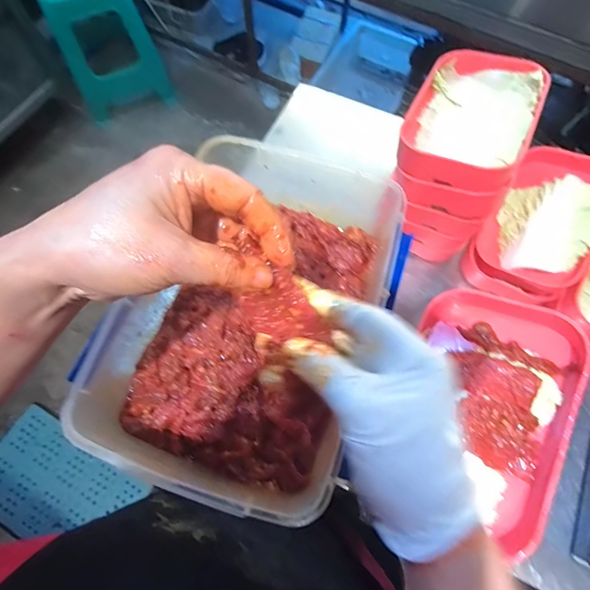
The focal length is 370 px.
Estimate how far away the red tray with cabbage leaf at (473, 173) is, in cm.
40.9
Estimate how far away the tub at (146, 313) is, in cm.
41.8
